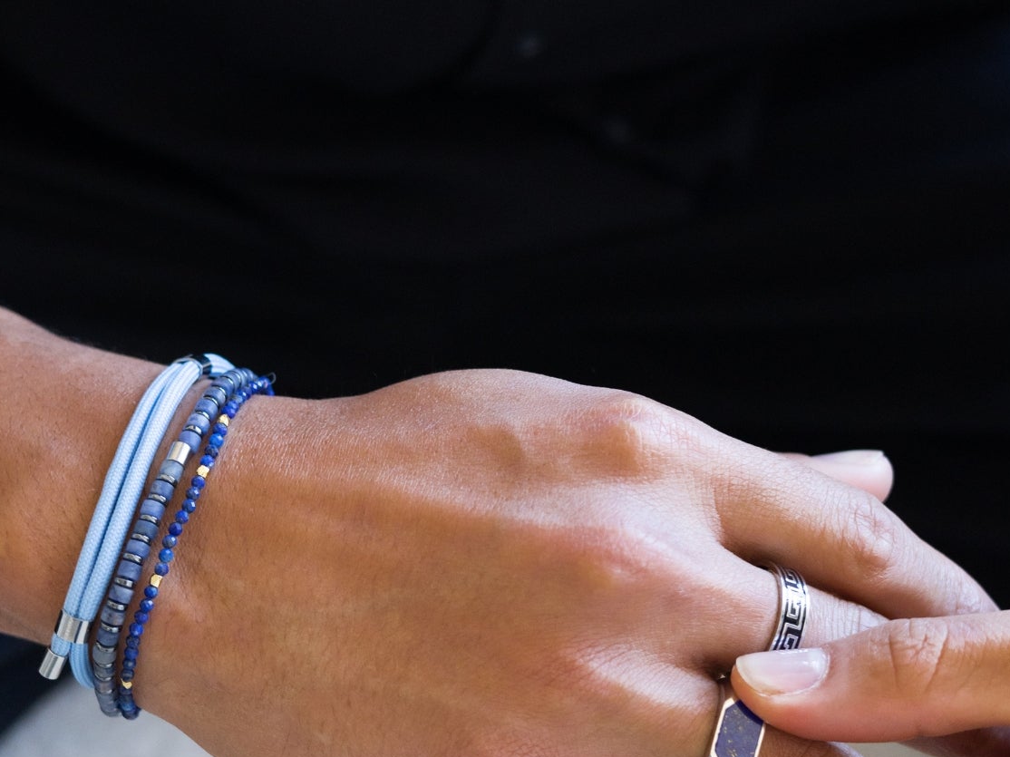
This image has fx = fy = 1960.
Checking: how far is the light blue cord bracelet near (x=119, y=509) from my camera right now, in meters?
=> 0.343 meters
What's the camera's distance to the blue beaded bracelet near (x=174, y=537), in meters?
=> 0.346 meters
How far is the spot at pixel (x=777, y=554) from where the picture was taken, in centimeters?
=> 34.9 centimeters
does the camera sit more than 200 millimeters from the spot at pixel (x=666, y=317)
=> yep
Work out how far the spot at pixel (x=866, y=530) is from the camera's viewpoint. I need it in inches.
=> 13.7 inches
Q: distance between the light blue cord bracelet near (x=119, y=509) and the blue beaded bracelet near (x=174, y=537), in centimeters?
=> 1.1 centimeters
